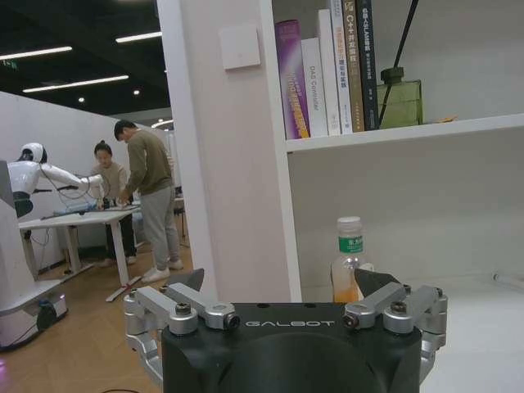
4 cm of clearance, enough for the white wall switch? no
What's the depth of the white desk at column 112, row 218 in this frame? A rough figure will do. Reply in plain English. The picture puts the white desk at column 112, row 218 at a depth of 287 cm.
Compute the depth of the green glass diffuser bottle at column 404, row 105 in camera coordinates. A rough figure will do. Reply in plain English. Measured from the camera, the green glass diffuser bottle at column 404, row 105 is 60 cm away.
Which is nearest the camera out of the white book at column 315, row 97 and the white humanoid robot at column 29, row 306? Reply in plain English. In the depth comparison of the white book at column 315, row 97 and the white humanoid robot at column 29, row 306, the closer one is the white book.
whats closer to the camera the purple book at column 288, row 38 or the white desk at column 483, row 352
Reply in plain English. Between the purple book at column 288, row 38 and the white desk at column 483, row 352, the one closer to the camera is the white desk.
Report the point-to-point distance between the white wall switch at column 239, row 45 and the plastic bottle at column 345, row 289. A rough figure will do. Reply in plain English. The vector from the white wall switch at column 239, row 45 to the plastic bottle at column 345, row 289 has a length of 57 cm.
